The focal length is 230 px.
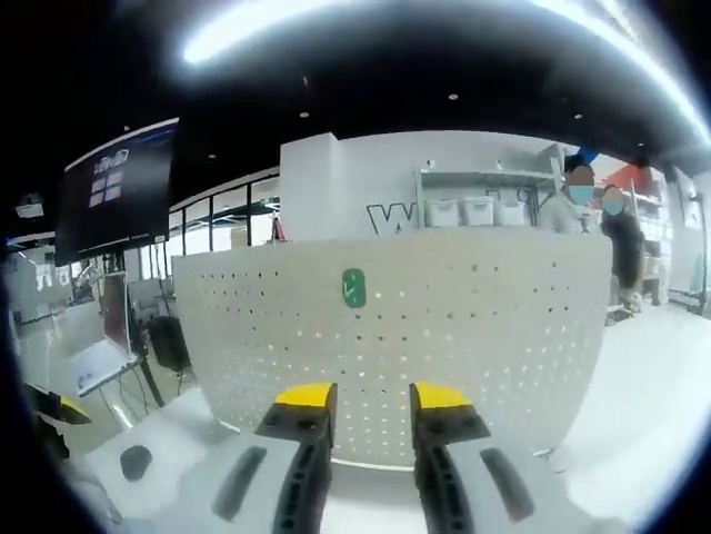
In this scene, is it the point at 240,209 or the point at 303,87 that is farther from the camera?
the point at 240,209

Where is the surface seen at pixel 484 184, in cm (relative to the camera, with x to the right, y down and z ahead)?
(128.3, -99.0, 226.8)

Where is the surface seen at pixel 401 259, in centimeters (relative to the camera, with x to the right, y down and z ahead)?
(3.3, -1.4, 24.5)

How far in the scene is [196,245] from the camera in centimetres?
407.8

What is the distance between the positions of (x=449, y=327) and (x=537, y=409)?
0.676 ft

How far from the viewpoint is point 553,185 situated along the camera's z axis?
6.208ft

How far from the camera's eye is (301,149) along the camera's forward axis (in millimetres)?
2619

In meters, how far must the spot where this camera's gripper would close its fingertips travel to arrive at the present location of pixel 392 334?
0.130

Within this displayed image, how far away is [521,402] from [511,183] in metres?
2.656

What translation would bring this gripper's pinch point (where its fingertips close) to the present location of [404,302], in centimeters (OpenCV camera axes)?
(2.6, -2.4, 12.2)

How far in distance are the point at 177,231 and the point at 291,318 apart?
6.103 m

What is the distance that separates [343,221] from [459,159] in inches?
63.53

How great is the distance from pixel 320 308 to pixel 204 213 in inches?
204.84

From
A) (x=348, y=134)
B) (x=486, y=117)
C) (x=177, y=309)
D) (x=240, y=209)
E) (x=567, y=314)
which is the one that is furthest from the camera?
(x=240, y=209)

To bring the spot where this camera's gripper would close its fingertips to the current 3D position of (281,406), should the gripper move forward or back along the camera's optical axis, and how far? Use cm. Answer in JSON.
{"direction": "back", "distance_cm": 5.2}

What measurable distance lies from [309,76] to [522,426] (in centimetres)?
260.7

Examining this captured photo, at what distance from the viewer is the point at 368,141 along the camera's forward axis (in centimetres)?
265.3

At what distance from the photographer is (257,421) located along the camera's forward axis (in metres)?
0.332

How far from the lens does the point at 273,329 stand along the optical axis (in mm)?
288

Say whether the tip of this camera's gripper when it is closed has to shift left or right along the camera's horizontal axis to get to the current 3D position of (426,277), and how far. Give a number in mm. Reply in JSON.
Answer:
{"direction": "right", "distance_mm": 47}

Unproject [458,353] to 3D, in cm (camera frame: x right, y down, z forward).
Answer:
(10.1, 9.2, 24.5)

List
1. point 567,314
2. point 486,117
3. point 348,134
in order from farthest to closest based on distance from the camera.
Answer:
point 348,134, point 486,117, point 567,314

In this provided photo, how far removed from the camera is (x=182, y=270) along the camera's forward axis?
1.050 feet

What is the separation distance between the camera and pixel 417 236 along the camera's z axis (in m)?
0.239

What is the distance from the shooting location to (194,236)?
4.075 m

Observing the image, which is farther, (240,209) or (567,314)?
(240,209)

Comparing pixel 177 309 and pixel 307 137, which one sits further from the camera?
pixel 307 137
